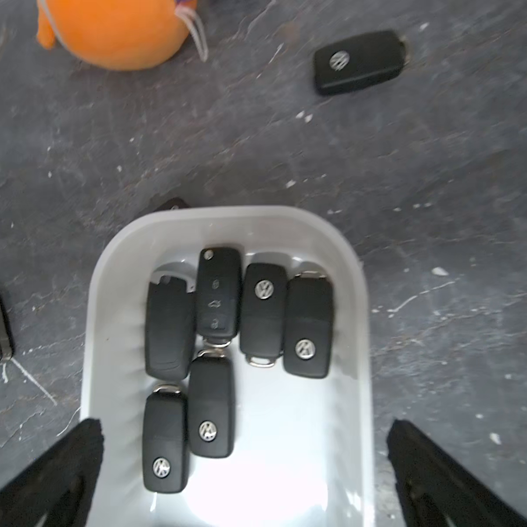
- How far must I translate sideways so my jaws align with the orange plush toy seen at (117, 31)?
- Left: 9.2 cm.
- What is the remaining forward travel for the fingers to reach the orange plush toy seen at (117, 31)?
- 18.1 cm.
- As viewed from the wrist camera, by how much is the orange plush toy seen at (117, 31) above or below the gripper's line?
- Up: 13.0 cm.
